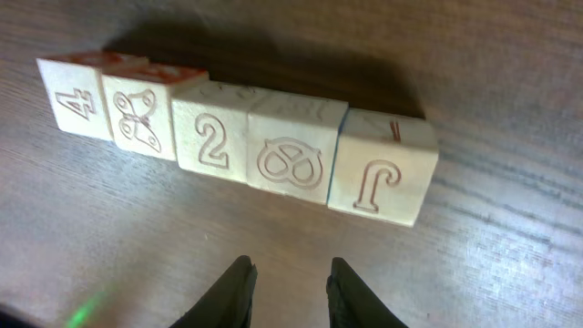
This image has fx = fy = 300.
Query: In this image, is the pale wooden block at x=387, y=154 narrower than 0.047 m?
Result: yes
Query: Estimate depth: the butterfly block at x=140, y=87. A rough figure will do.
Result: 0.11 m
